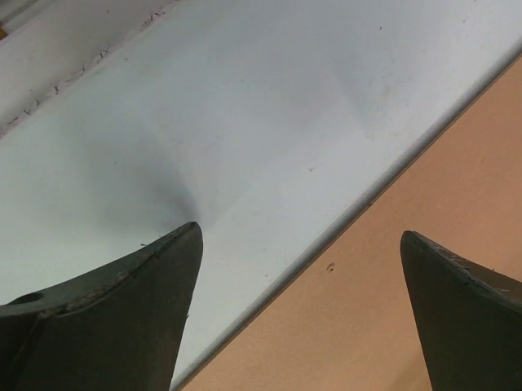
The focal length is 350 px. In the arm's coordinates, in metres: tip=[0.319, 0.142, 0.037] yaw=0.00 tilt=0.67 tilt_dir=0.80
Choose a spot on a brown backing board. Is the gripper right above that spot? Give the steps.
Brown backing board: at (508, 191)
Spot straight below the gripper: (274, 215)
Error right in the picture ≈ 0.194 m
Error up in the picture ≈ -0.029 m (measured in the arm's xy plane; from this camera angle, the point appears above the landing spot)
Picture right, in the arm's axes = (cos(yaw), sin(yaw)) = (cos(0.00), sin(0.00)) = (1.000, 0.000)
Picture up, in the arm's axes = (-sin(yaw), cos(yaw)) = (0.000, 1.000)
Move = error right × picture right + error up × picture up = 0.194 × (1.000, 0.000) + (-0.029) × (0.000, 1.000) = (0.194, -0.029) m
Target = tip + move = (0.319, 0.142) + (0.194, -0.029) = (0.513, 0.113) m
Distance to move = √(0.194² + (-0.029)²) = 0.196 m
Lined up (within 0.02 m)? 0.196 ≥ 0.02, so no
